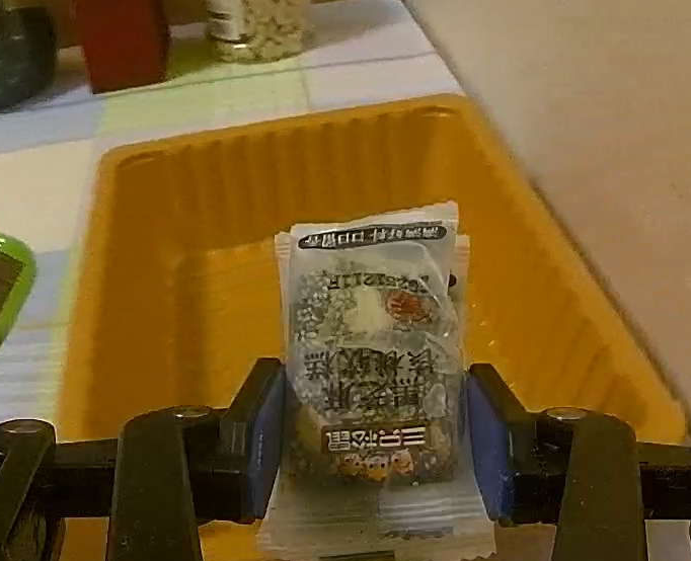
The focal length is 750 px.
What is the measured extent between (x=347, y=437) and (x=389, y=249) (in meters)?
0.039

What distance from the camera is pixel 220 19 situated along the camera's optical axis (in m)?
0.623

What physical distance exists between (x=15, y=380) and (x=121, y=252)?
93mm

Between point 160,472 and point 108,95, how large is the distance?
23.50 inches

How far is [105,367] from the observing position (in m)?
0.298

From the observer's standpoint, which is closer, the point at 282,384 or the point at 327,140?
the point at 282,384

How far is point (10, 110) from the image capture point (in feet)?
2.042

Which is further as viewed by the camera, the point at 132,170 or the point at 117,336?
the point at 132,170

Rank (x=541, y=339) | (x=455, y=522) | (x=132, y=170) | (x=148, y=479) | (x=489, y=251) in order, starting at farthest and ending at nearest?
(x=132, y=170), (x=489, y=251), (x=541, y=339), (x=455, y=522), (x=148, y=479)

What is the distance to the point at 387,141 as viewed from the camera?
1.396 ft

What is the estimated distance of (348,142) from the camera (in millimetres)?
423

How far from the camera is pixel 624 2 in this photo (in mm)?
304

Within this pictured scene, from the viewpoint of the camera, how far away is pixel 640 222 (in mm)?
332

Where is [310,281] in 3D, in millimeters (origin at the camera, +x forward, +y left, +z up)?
(152, 7, 0)

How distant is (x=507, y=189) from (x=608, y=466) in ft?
0.927

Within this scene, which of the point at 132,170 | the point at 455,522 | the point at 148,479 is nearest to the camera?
the point at 148,479

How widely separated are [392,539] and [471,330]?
24.9 cm

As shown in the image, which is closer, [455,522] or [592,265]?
[455,522]

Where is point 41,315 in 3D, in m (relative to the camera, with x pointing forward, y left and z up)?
(0.411, 0.174, -0.023)

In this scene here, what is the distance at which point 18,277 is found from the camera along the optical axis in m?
0.192

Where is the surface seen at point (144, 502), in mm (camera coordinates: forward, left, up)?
(76, 21, -24)

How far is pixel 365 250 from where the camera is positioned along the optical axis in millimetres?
153

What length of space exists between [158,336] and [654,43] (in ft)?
0.874
